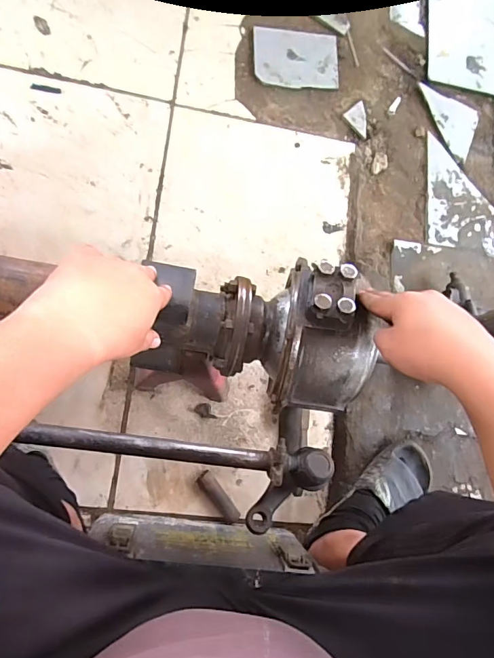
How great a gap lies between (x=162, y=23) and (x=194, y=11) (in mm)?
70

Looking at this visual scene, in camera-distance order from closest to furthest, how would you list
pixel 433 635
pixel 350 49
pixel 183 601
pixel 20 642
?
pixel 20 642
pixel 433 635
pixel 183 601
pixel 350 49

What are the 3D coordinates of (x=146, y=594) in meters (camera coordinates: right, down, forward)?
(-0.102, 0.271, 0.442)

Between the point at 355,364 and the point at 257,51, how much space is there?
73.5 centimetres

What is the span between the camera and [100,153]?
82.0 centimetres

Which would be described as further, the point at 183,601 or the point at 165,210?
the point at 165,210

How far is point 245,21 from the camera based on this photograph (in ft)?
2.893

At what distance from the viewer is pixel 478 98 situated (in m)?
0.965

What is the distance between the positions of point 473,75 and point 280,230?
570 millimetres

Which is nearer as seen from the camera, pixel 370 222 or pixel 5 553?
pixel 5 553

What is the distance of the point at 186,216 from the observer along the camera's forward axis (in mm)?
843

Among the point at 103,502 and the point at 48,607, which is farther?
the point at 103,502

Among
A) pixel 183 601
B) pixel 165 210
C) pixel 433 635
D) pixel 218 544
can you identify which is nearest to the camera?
pixel 433 635

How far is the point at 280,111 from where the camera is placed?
0.895 meters

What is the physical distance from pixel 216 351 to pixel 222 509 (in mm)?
397

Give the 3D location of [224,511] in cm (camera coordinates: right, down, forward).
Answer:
(-4.1, 33.1, 78.3)

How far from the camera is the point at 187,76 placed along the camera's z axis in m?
0.858

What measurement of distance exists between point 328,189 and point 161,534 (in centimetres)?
71.4

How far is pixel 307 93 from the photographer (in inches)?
35.62

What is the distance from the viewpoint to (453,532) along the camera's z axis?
0.497 metres

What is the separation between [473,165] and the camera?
0.951m

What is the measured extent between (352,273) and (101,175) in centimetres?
57.4

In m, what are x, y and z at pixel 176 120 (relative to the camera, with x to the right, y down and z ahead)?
(-0.138, -0.411, 0.853)
